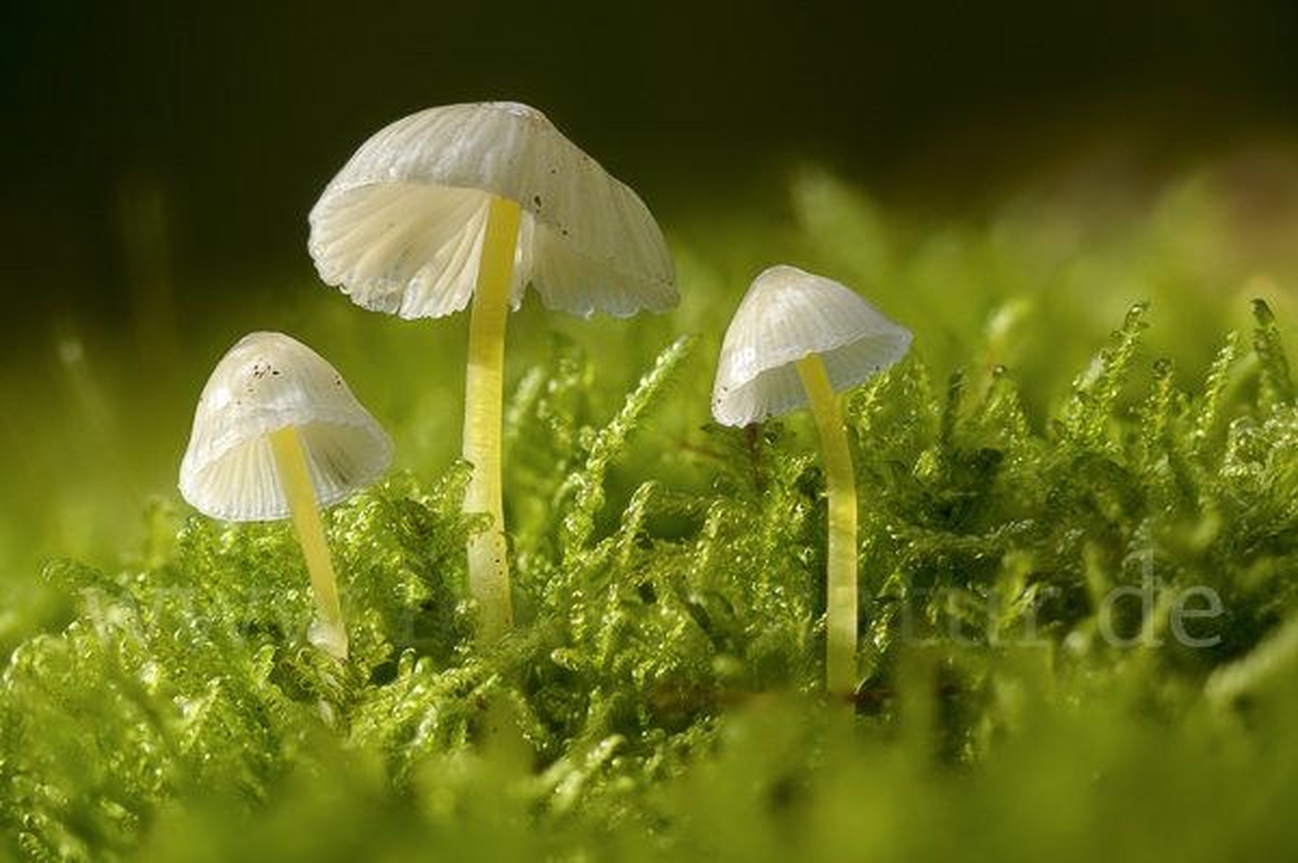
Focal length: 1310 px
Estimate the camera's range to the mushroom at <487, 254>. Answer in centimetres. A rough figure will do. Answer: Approximately 6 centimetres.
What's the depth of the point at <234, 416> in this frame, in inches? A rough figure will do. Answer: Around 2 inches.
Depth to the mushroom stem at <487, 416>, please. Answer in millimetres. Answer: Roughly 58 millimetres.
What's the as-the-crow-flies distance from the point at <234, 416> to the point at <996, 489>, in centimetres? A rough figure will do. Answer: That's roughly 3 centimetres.
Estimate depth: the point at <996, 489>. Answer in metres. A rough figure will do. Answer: 0.06 metres.
